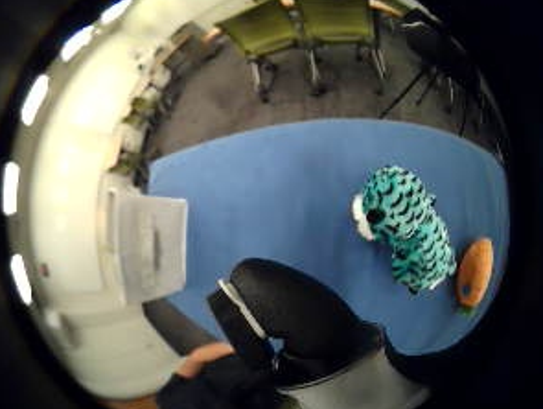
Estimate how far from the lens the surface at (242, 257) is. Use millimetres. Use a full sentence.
The distance between the lens and the surface at (242, 257) is 245 mm.
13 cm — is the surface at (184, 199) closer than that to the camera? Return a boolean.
False
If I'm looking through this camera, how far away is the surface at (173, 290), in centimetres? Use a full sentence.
The surface at (173, 290) appears at a camera distance of 26.3 cm.
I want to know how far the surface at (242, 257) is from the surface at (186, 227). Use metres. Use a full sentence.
The 3D distance between the surface at (242, 257) and the surface at (186, 227) comes to 0.162 m.
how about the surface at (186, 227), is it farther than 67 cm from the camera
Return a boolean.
False
